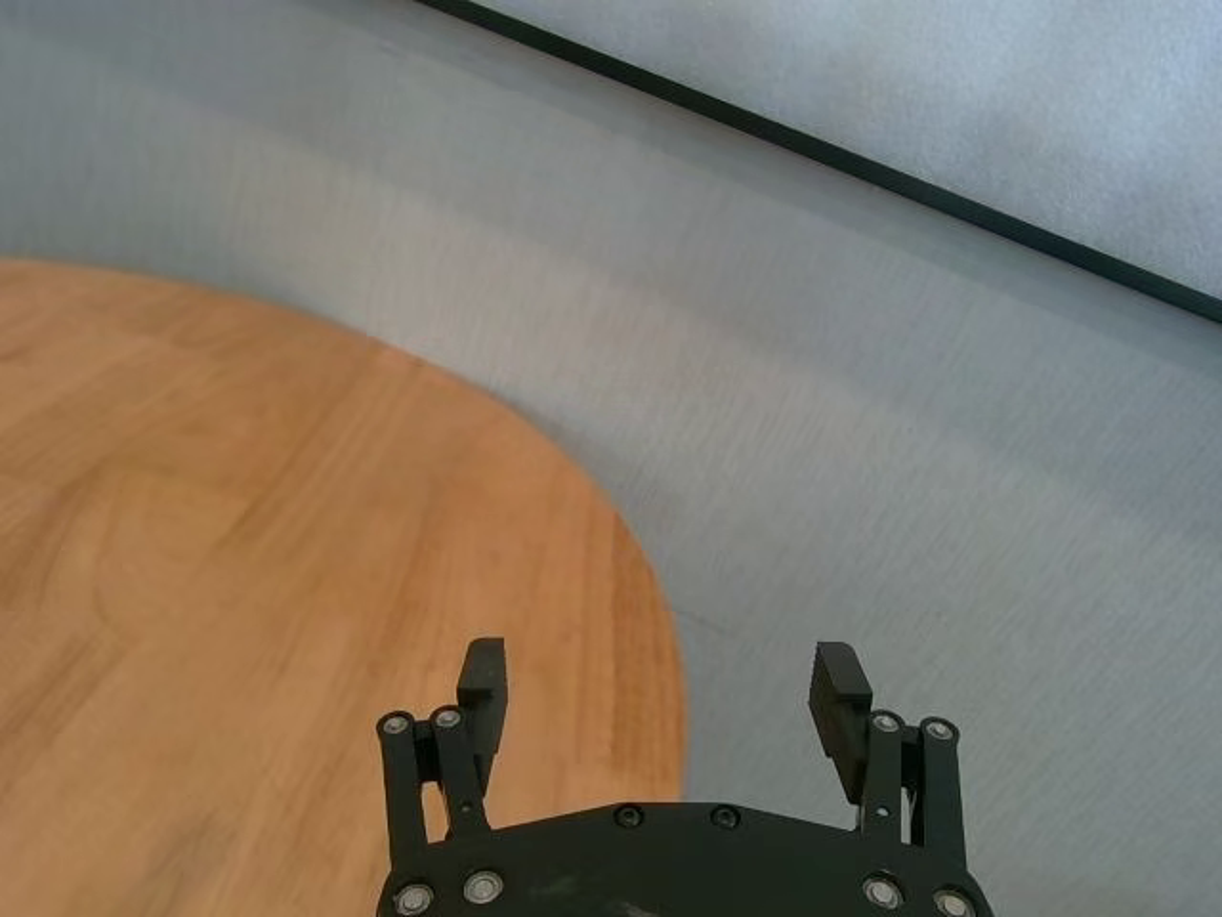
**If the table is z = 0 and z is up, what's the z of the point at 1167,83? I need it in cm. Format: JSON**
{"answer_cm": 33.3}

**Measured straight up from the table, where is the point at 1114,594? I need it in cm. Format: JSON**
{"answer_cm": 5.2}

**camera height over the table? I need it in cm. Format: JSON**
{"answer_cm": 25.3}

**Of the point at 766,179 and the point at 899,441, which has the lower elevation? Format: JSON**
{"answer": "point at 899,441"}

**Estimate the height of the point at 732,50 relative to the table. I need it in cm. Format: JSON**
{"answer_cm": 27.6}

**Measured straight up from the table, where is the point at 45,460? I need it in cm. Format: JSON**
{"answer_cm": 0.0}

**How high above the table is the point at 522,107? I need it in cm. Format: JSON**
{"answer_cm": 20.1}

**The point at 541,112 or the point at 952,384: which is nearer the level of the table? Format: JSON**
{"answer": "point at 952,384"}

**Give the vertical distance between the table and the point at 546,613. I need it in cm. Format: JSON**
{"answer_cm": 0.0}

